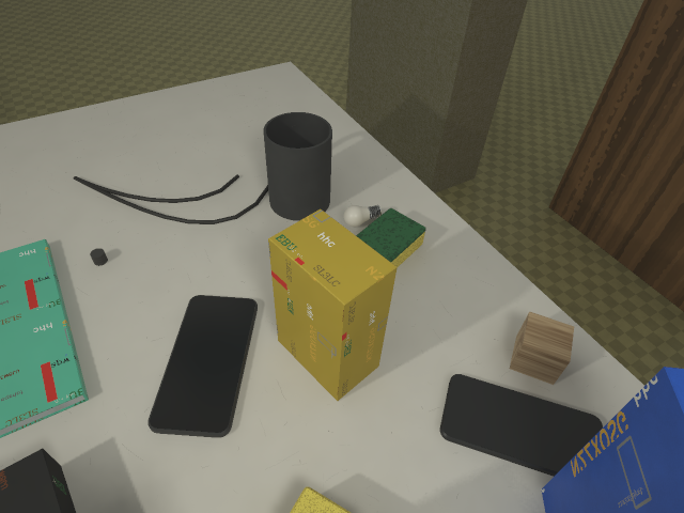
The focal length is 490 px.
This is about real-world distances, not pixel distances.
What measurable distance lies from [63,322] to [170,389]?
0.478ft

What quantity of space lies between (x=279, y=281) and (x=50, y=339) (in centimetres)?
25.4

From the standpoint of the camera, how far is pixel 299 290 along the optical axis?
0.409 meters

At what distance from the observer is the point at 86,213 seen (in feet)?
2.103

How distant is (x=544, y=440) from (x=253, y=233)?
0.403 m

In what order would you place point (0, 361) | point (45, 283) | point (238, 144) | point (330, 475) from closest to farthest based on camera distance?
point (330, 475)
point (0, 361)
point (45, 283)
point (238, 144)

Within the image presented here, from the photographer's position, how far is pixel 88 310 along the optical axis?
53.5cm

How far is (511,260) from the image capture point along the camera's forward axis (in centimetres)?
150.3

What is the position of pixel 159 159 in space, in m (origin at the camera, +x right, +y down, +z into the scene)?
(-0.272, -0.145, 0.727)

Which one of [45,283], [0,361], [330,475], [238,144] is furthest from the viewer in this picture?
[238,144]

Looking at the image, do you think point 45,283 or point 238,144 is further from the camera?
point 238,144

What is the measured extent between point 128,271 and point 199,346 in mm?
150

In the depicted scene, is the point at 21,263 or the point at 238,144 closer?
the point at 21,263

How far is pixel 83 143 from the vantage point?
29.41 inches

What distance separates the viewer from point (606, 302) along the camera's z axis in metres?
1.401

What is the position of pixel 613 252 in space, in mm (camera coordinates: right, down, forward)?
(848, -12, 1517)

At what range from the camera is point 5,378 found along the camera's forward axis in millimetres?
461

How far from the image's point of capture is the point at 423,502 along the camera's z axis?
413 mm

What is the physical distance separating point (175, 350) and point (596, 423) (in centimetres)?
41.6

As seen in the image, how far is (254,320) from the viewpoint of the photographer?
530 millimetres

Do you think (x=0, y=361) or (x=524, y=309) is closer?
(x=0, y=361)

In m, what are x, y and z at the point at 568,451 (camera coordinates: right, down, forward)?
(0.204, 0.176, 0.440)

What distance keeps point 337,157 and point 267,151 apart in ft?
0.590
